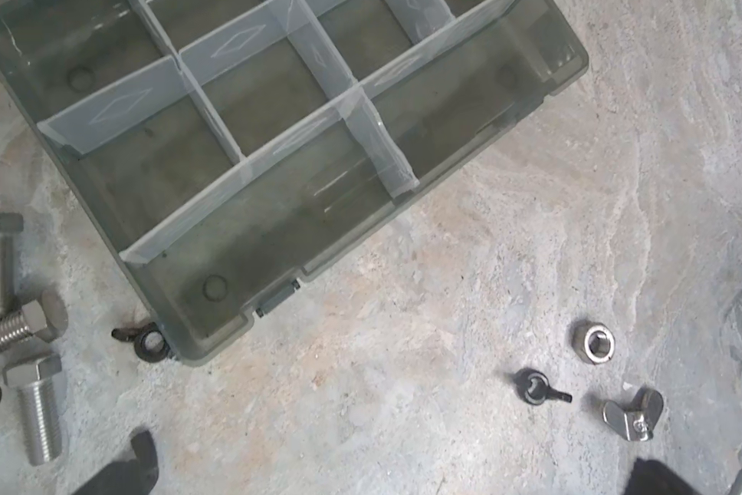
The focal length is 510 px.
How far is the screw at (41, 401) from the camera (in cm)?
26.3
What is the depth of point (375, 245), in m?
0.33
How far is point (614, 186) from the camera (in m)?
0.39
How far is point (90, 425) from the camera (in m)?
0.28
